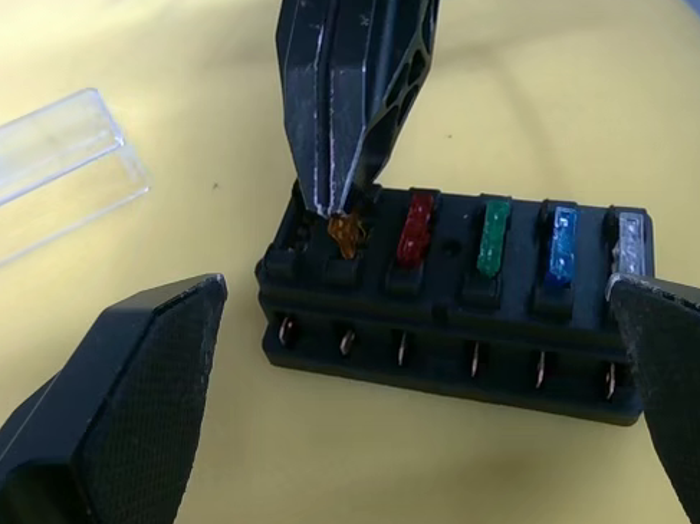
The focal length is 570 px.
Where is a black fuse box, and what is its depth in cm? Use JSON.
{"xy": [510, 338], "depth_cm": 12.3}
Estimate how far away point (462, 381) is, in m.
0.135
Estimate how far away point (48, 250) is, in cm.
18.0
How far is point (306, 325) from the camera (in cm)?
14.3
